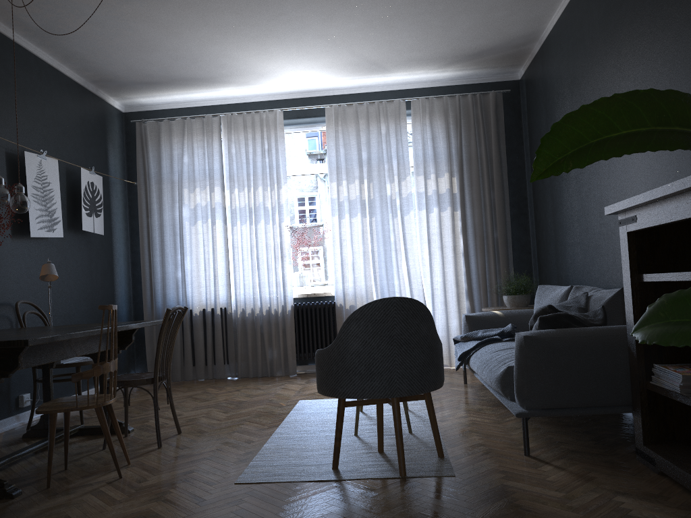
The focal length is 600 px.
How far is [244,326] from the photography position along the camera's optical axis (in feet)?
20.5

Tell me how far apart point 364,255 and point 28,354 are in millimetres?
3678

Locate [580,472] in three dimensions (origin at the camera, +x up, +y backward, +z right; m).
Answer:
(-0.89, -2.60, 1.02)

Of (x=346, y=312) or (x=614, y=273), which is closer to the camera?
(x=614, y=273)

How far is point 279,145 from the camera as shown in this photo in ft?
20.5

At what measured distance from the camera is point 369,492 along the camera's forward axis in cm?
251

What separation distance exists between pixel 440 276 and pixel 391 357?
3516 millimetres

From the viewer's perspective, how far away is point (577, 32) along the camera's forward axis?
14.5 feet

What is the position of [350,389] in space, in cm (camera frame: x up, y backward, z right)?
(-55, -273, 2)

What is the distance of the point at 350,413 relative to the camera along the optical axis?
13.5ft

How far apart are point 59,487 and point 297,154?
4.53m

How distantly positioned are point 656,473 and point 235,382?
13.8ft

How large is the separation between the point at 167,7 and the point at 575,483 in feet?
13.4

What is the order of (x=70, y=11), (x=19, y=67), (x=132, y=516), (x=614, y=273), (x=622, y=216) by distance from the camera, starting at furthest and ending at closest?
(x=19, y=67) > (x=70, y=11) > (x=614, y=273) > (x=622, y=216) > (x=132, y=516)

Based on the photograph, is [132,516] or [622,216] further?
[622,216]

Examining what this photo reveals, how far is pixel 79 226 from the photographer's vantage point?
18.1 feet

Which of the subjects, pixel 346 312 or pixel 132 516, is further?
pixel 346 312

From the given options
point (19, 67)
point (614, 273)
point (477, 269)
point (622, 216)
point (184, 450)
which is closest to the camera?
point (622, 216)

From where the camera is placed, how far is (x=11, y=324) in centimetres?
443

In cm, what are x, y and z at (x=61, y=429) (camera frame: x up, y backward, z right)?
(-107, -395, -187)

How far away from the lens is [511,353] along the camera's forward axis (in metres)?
3.61

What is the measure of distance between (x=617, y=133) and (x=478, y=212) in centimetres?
526

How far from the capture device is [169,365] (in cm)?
375
